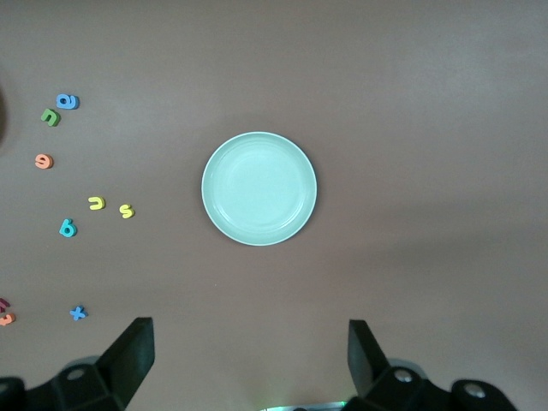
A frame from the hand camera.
**Need depth of the surface at <233, 177> from the camera.**
59 cm or so.

**How far into the scene is the surface at <437, 208>, counting from the camera?**
That's 60 cm.

**Give me the depth of the surface at <509, 136>.**
The camera is 57 cm from the surface at <509, 136>.

**What's the spatial distance between the surface at <361, 98> and the surface at <437, 208>?**
The distance is about 24 cm.

